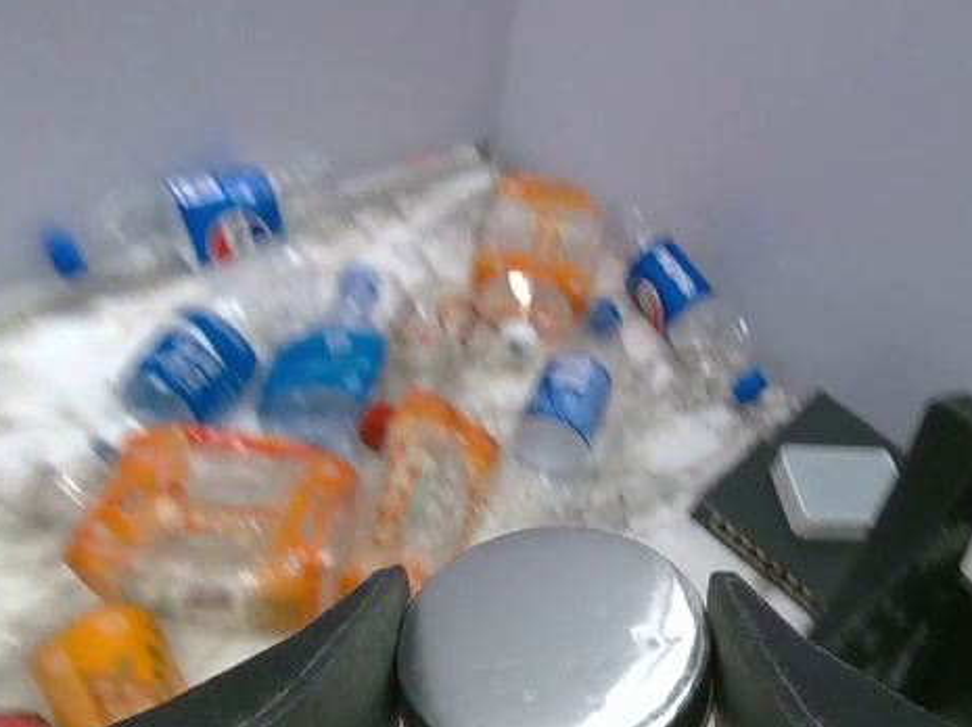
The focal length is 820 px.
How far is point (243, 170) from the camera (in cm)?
66.8
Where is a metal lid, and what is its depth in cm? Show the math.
Position in the image: (554, 650)
Endpoints: (400, 672), (707, 672)
Apparent span = 707 − 400 = 307 px
Actual span ≈ 4.9 cm
Depth = focal length × actual span ÷ apparent span = 820 × 4.9 ÷ 307 = 13.1 cm
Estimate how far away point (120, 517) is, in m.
0.464
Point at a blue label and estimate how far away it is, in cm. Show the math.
Position in the image: (665, 285)
Endpoints: (638, 306), (690, 264)
Apparent span = √((690 − 638)² + (306 − 264)²) = 67 px
Actual span ≈ 6.1 cm
Depth = focal length × actual span ÷ apparent span = 820 × 6.1 ÷ 67 = 74.7 cm
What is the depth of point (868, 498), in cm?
64.1
